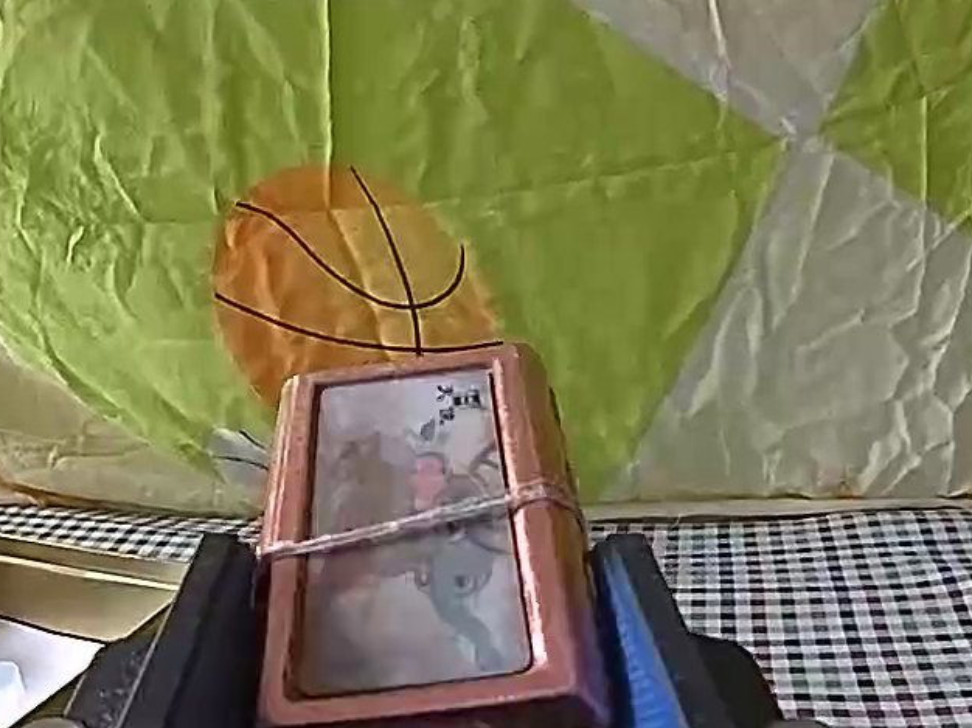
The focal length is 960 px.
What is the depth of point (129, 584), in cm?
38.4
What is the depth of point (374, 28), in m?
0.483
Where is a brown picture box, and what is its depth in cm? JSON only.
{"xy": [435, 662], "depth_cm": 10.2}
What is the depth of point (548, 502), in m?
0.121
